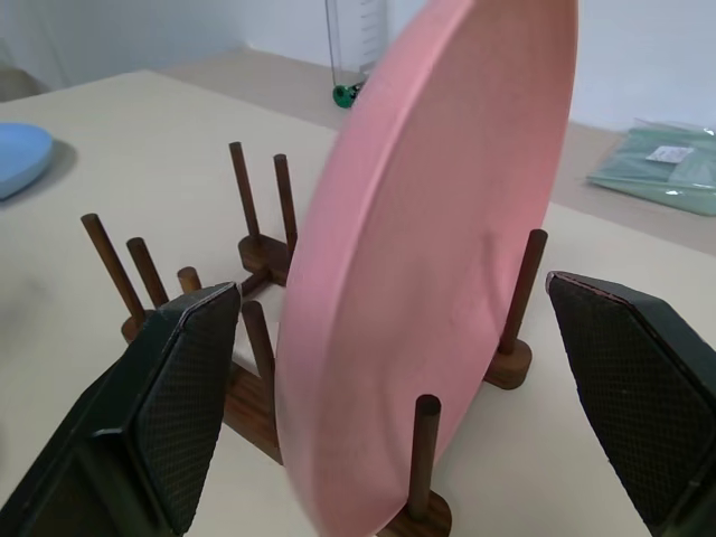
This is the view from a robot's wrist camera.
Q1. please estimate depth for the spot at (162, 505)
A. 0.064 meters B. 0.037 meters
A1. A

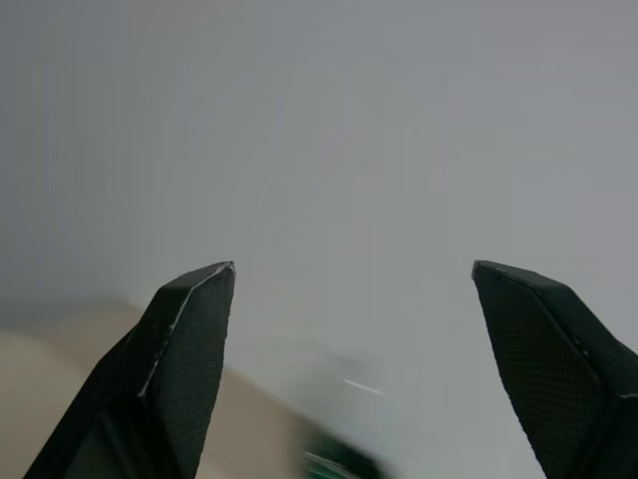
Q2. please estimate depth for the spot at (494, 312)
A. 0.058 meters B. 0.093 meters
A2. B

